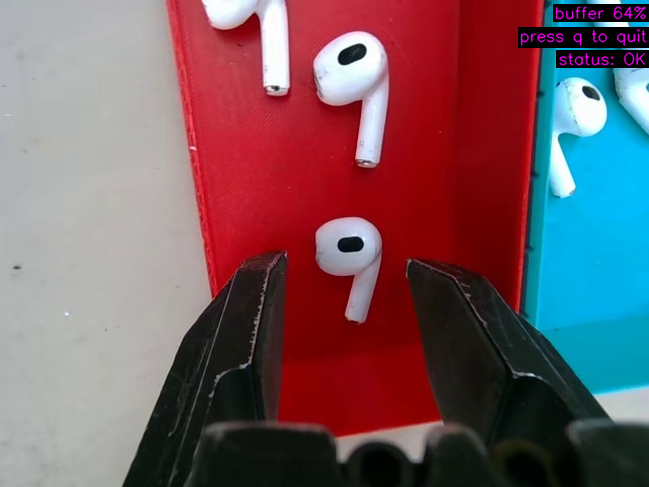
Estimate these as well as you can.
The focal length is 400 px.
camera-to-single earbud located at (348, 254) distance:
11 cm.
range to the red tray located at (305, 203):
11 cm.
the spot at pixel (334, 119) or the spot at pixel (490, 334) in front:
The spot at pixel (490, 334).
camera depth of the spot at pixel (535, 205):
9 cm.
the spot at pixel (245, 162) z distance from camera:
11 cm.
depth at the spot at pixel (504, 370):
6 cm.
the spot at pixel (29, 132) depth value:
10 cm.
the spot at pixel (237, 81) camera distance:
10 cm.
